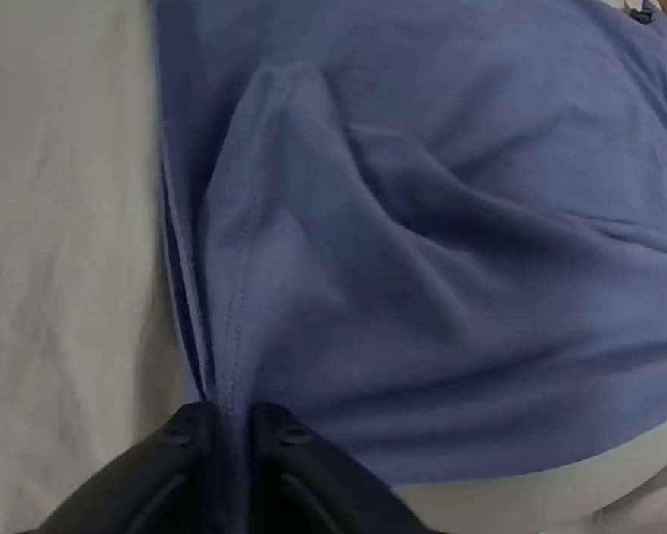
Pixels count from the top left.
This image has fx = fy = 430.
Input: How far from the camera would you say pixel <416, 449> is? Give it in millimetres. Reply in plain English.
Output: That's 170 millimetres.
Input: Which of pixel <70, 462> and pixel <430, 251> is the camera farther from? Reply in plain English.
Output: Pixel <430, 251> lies farther out.
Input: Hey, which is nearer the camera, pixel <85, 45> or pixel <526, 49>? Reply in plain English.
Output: Pixel <85, 45> sits closer.
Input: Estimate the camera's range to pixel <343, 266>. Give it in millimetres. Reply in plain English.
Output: Somewhere near 159 millimetres.
